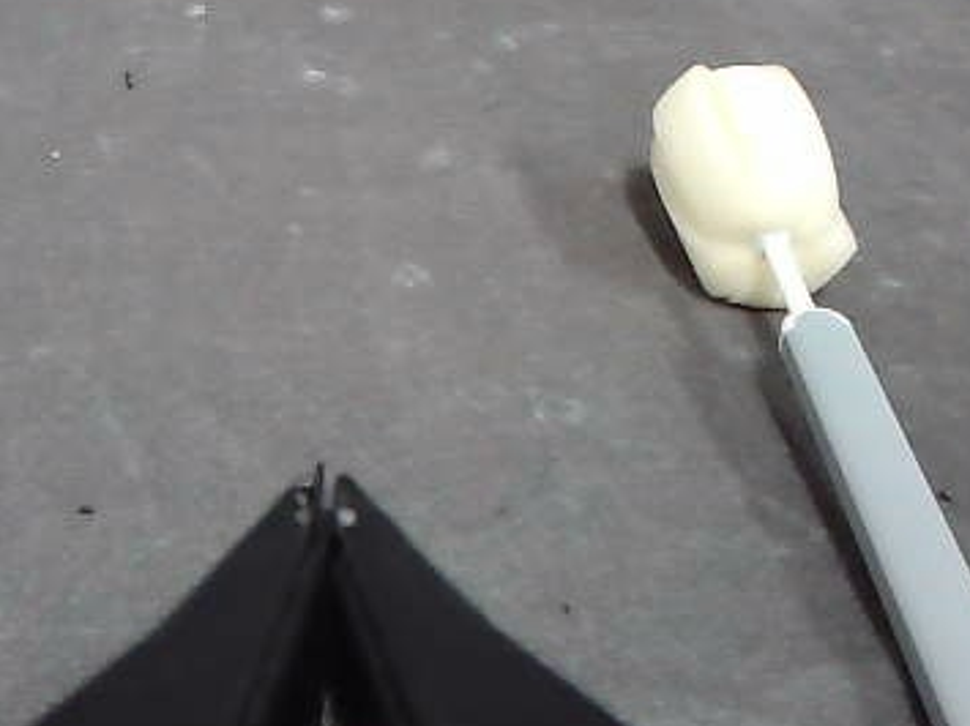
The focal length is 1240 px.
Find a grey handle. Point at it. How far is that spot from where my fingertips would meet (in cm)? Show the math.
Where the fingertips would meet: pixel (323, 517), depth: about 13.3 cm
Grey handle: pixel (949, 640), depth: about 26.0 cm
Ahead = object depth - fingertip depth = 26.0 - 13.3 = 12.7 cm
Right of the fingertips: about 13.0 cm
Down from the fingertips: about 5.1 cm
Straight-line distance = sqrt(ahead^2 + right^2 + down^2) = sqrt(12.7^2 + 13.0^2 + 5.1^2) = 18.9 cm
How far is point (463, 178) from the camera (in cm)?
44.4
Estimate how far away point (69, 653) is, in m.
0.26
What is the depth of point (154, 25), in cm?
53.8
